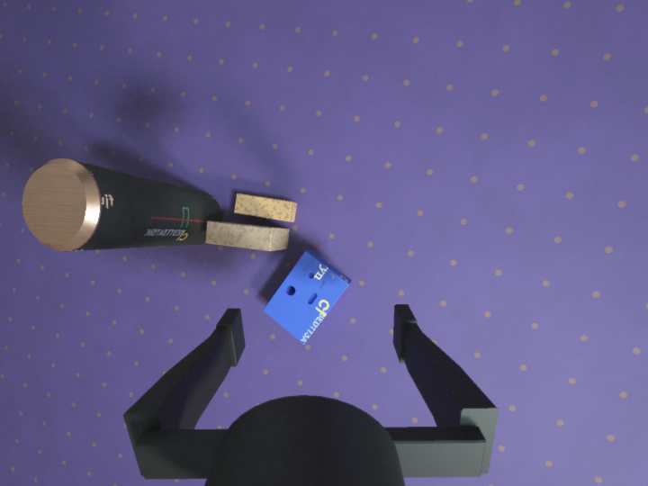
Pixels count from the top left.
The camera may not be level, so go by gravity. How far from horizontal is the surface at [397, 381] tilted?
about 0 deg
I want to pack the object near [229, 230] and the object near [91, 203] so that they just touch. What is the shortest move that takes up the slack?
about 10mm
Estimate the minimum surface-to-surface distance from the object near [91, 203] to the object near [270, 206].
about 19mm
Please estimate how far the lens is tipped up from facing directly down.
about 11 deg
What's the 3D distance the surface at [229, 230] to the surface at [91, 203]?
about 95mm
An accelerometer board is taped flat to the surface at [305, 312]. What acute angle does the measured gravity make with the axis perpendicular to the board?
about 0 deg
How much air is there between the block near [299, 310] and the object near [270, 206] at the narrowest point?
about 30mm
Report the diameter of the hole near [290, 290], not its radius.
about 9mm
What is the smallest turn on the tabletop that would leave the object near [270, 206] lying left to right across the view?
about 9 deg
